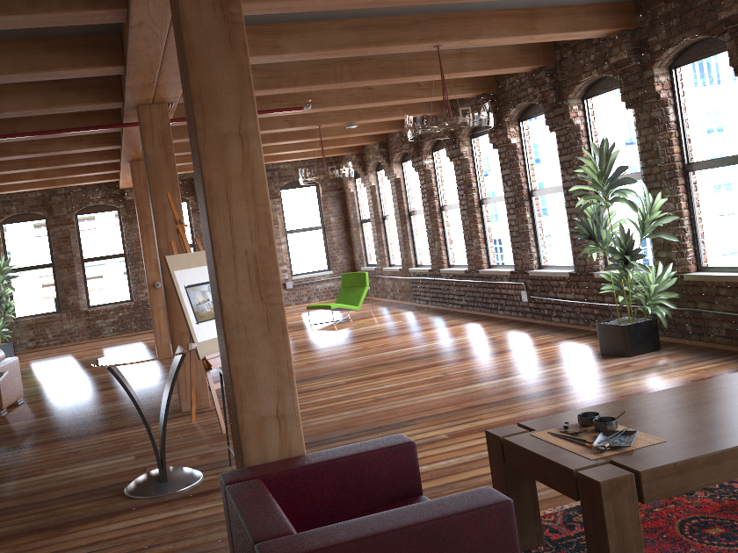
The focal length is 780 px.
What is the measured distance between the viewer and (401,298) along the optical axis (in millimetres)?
15247

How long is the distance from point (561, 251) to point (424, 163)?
385 centimetres

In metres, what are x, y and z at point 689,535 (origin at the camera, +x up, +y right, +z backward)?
(-1.14, 1.41, -3.57)

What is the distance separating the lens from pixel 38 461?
6.55 m

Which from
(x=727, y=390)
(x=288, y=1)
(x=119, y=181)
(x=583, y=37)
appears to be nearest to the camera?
(x=727, y=390)

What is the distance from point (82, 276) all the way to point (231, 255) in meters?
13.8

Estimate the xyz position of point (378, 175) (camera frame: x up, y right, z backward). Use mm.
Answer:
(2066, 188, -15896)

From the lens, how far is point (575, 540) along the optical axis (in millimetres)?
3663

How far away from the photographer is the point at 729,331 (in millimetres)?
7217

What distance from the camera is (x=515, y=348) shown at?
875cm

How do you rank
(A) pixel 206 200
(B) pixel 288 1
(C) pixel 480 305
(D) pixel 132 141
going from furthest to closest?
(C) pixel 480 305
(D) pixel 132 141
(B) pixel 288 1
(A) pixel 206 200

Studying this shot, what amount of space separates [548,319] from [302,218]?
867cm

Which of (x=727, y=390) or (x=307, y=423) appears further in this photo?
(x=307, y=423)

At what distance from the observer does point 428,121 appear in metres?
6.79

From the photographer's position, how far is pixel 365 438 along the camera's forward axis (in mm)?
5912

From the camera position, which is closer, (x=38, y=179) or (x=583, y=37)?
(x=583, y=37)

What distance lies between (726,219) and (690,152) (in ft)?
2.48

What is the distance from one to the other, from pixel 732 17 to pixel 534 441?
461 cm

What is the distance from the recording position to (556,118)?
9.16m

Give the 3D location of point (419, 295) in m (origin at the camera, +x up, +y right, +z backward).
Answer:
(-0.34, 0.92, -14.34)

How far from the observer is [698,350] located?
7.40 meters

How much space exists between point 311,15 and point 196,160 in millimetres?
3325
